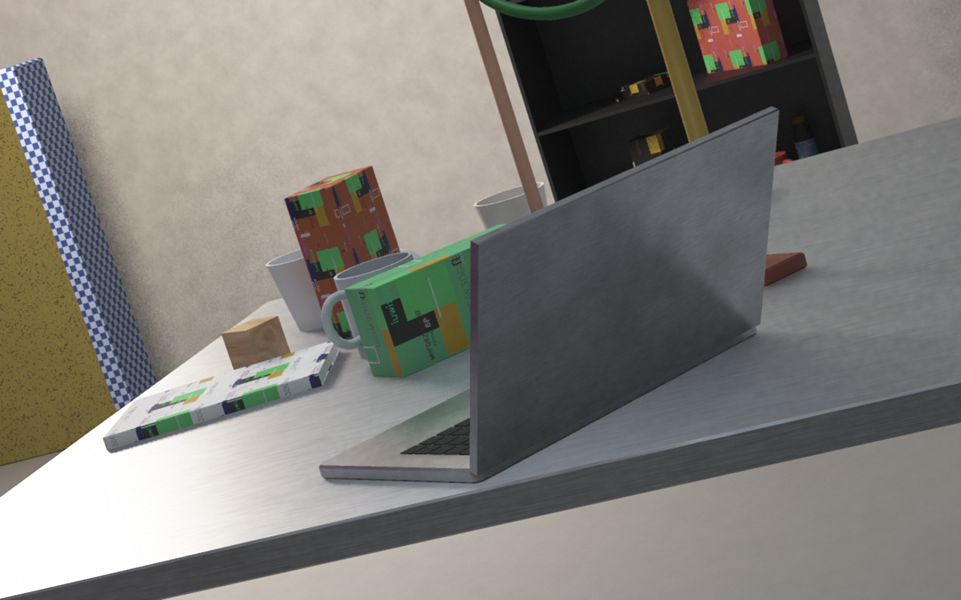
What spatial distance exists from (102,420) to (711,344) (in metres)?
4.021

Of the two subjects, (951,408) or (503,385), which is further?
(503,385)

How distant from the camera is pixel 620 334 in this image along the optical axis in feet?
5.212

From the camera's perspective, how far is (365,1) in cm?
567.4

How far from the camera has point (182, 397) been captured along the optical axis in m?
2.181

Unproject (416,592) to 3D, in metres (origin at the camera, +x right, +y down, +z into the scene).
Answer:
(-0.105, 0.476, 3.415)

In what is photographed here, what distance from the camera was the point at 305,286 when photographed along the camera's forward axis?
2394 mm

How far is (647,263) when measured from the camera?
5.174ft

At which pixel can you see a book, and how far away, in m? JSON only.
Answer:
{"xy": [223, 394], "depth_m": 2.121}

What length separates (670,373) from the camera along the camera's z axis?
165.6 cm

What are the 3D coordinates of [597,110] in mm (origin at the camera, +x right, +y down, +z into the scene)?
(241, -391, 4327)

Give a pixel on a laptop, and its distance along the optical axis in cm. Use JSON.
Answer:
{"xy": [595, 307], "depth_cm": 155.4}

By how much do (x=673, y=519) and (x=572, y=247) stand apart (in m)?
1.913

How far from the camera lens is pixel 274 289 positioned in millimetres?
5939

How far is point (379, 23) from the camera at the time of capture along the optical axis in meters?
5.681

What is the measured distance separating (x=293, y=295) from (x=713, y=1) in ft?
6.744

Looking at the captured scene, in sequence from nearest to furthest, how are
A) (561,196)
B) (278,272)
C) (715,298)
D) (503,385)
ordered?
(503,385), (715,298), (278,272), (561,196)

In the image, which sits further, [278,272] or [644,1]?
[644,1]

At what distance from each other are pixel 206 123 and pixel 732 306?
4321 mm
